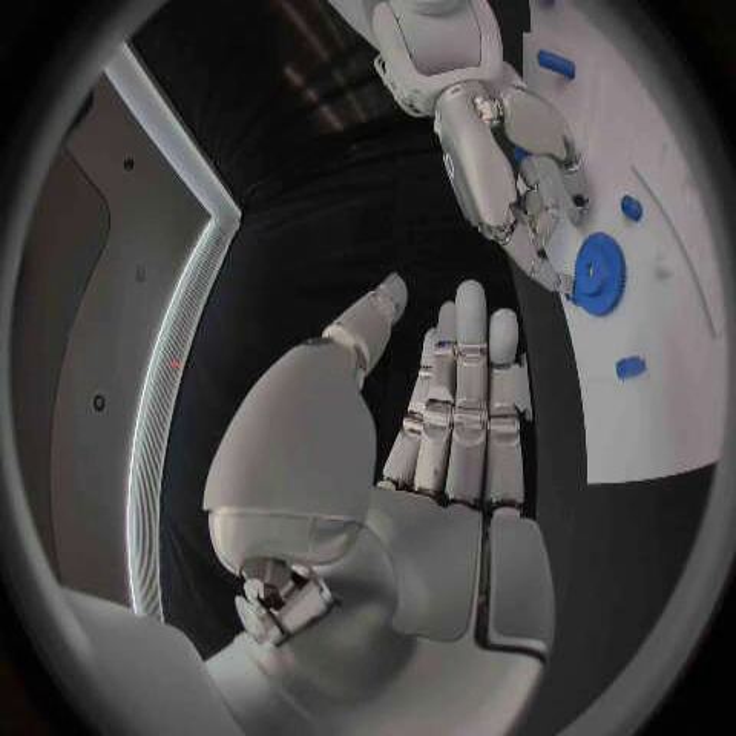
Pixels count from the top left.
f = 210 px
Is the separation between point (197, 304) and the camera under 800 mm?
No.

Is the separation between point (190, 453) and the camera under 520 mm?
No.

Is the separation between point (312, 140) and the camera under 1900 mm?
Yes.

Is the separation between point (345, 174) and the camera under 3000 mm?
Yes.

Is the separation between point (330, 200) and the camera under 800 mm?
No.

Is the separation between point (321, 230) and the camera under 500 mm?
No.

